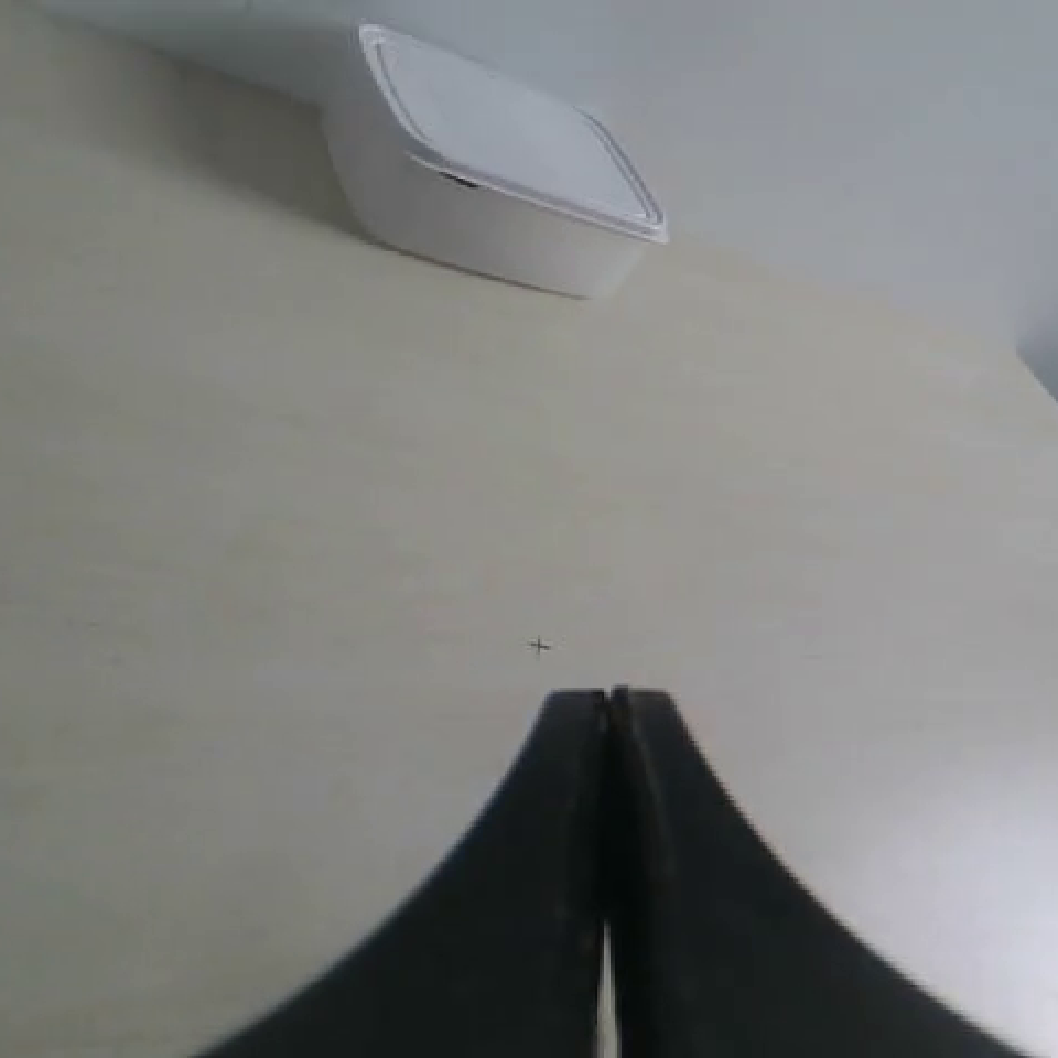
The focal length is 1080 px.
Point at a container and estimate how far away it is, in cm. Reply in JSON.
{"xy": [470, 170], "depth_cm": 55.0}
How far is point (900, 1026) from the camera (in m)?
0.061
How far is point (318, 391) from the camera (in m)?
0.464
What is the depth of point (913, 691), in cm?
55.8
